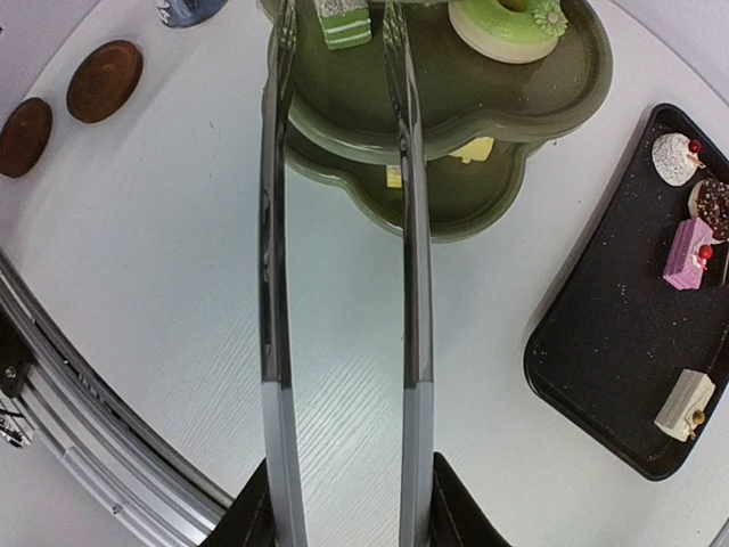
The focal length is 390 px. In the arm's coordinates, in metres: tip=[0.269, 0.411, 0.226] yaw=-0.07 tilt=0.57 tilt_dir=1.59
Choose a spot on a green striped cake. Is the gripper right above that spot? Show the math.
Green striped cake: pixel (342, 21)
Going straight down, the gripper lands at: (371, 366)
Error right in the picture ≈ -0.008 m
Error up in the picture ≈ 0.201 m
Picture right, in the arm's axes = (cos(yaw), sin(yaw)) = (cos(-0.07), sin(-0.07)) = (0.998, -0.070)
Picture up, in the arm's axes = (-sin(yaw), cos(yaw)) = (0.070, 0.998)
Move = error right * picture right + error up * picture up = -0.008 * (0.998, -0.070) + 0.201 * (0.070, 0.998) = (0.006, 0.201) m
Target = tip + move = (0.269, 0.411) + (0.006, 0.201) = (0.275, 0.612) m
Distance to move = sqrt(0.006^2 + 0.201^2) = 0.201 m
Lined up (within 0.02 m)? 0.201 >= 0.02, so no
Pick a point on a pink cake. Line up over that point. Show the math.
Pink cake: pixel (687, 253)
Going straight down, the gripper lands at: (371, 366)
Error right in the picture ≈ 0.304 m
Error up in the picture ≈ 0.084 m
Picture right, in the arm's axes = (cos(yaw), sin(yaw)) = (cos(-0.07), sin(-0.07)) = (0.998, -0.070)
Picture up, in the arm's axes = (-sin(yaw), cos(yaw)) = (0.070, 0.998)
Move = error right * picture right + error up * picture up = 0.304 * (0.998, -0.070) + 0.084 * (0.070, 0.998) = (0.309, 0.063) m
Target = tip + move = (0.269, 0.411) + (0.309, 0.063) = (0.578, 0.474) m
Distance to move = sqrt(0.309^2 + 0.063^2) = 0.315 m
Lined up to begin with (within 0.02 m)? 0.315 >= 0.02, so no
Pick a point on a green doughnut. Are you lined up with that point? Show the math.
Green doughnut: pixel (507, 25)
Going straight down, the gripper lands at: (371, 366)
Error right in the picture ≈ 0.081 m
Error up in the picture ≈ 0.189 m
Picture right, in the arm's axes = (cos(yaw), sin(yaw)) = (cos(-0.07), sin(-0.07)) = (0.998, -0.070)
Picture up, in the arm's axes = (-sin(yaw), cos(yaw)) = (0.070, 0.998)
Move = error right * picture right + error up * picture up = 0.081 * (0.998, -0.070) + 0.189 * (0.070, 0.998) = (0.094, 0.183) m
Target = tip + move = (0.269, 0.411) + (0.094, 0.183) = (0.363, 0.594) m
Distance to move = sqrt(0.094^2 + 0.183^2) = 0.206 m
Lined up (within 0.02 m)? 0.206 >= 0.02, so no
